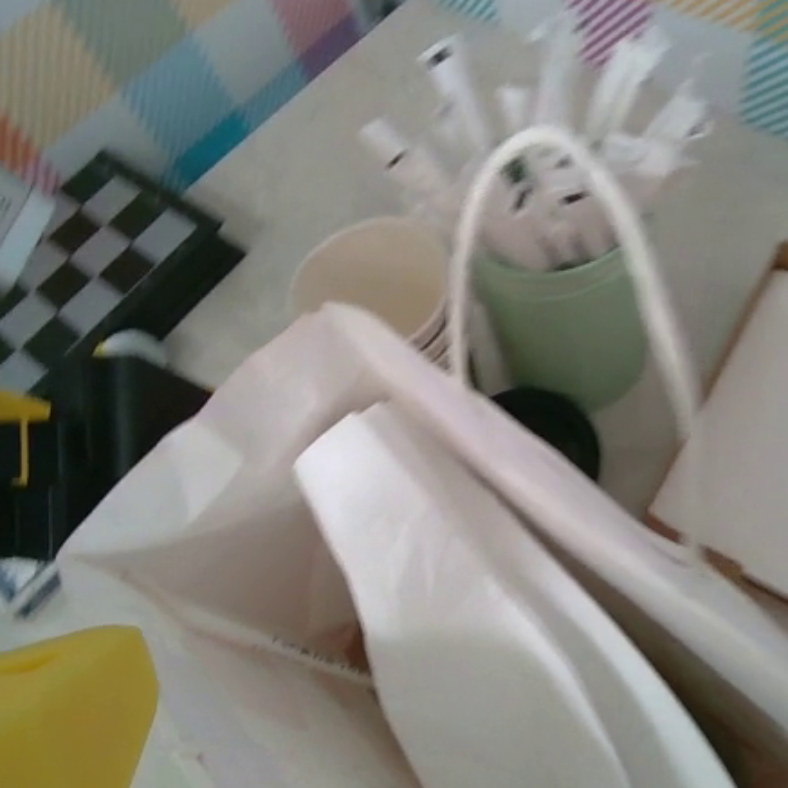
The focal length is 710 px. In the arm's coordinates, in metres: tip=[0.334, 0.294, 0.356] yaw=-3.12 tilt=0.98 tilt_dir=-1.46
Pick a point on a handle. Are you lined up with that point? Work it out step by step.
Handle: at (545, 137)
Spot straight below the gripper: (589, 758)
Error right in the image ~ 0.005 m (measured in the arm's xy plane; from this camera angle, the point appears left of the landing spot)
Error up in the image ~ 0.228 m
Image right, in the arm's axes = (cos(yaw), sin(yaw)) = (cos(-3.12), sin(-3.12)) = (-1.000, -0.022)
Image up, in the arm's axes = (-sin(yaw), cos(yaw)) = (0.022, -1.000)
Move = error right * image right + error up * image up = 0.005 * (-1.000, -0.022) + 0.228 * (0.022, -1.000) = (0.000, -0.228) m
Goal = tip + move = (0.334, 0.294) + (0.000, -0.228) = (0.334, 0.066) m
Length of the move = sqrt(0.000**2 + (-0.228)**2) = 0.228 m
Lined up (within 0.02 m)? 0.228 >= 0.02, so no
